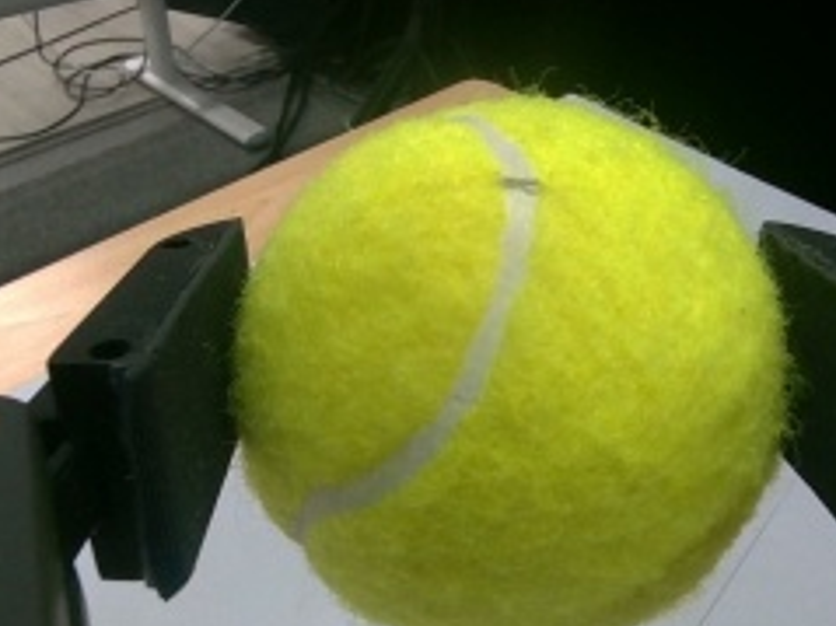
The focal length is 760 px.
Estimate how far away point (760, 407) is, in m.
0.087
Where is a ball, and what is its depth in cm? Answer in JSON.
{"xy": [508, 333], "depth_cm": 7.7}
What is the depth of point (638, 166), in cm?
8.7
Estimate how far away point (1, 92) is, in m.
1.903
